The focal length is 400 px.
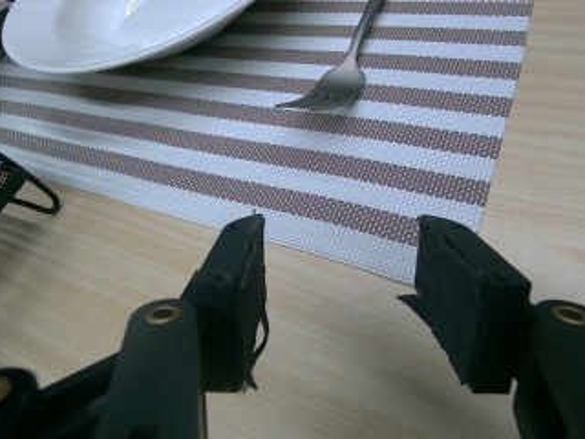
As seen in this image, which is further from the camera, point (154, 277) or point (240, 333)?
point (154, 277)

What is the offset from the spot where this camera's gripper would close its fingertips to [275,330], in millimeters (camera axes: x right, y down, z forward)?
(-19, 33, 29)

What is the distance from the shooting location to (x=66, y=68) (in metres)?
0.205

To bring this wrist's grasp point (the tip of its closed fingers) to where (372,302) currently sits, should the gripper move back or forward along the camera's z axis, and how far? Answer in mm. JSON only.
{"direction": "forward", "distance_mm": 24}

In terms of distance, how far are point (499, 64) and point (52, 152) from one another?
24.3cm

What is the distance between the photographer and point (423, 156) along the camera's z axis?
0.533 feet

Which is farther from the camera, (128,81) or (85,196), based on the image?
(128,81)

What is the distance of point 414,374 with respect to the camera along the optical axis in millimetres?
121

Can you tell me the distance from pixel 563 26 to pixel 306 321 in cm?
17.9

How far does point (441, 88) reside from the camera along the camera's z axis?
0.179m

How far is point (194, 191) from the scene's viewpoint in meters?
0.187

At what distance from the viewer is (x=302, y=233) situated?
15.9 cm

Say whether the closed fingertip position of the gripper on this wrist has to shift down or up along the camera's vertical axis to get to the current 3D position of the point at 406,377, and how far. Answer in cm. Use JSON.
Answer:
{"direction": "down", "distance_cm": 4.3}

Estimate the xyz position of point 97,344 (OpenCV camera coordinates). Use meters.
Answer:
(-0.076, 0.049, 0.158)

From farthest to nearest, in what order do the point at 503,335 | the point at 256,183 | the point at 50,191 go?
the point at 50,191 > the point at 256,183 > the point at 503,335

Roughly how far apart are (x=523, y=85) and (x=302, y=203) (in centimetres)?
10.9

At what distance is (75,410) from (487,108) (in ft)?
0.571

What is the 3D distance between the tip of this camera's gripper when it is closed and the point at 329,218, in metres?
0.047

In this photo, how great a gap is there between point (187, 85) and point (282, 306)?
0.499ft

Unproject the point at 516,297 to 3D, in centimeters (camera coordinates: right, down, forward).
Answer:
(3.9, 1.4, 6.8)

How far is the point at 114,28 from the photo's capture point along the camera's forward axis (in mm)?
282

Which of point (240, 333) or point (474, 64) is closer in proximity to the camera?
point (240, 333)

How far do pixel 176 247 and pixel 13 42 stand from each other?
0.180 metres

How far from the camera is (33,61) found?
22.3cm

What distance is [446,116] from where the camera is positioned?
0.170m

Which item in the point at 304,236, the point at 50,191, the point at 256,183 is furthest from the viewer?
the point at 50,191

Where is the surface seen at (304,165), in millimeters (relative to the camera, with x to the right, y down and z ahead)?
(5, -24, 177)
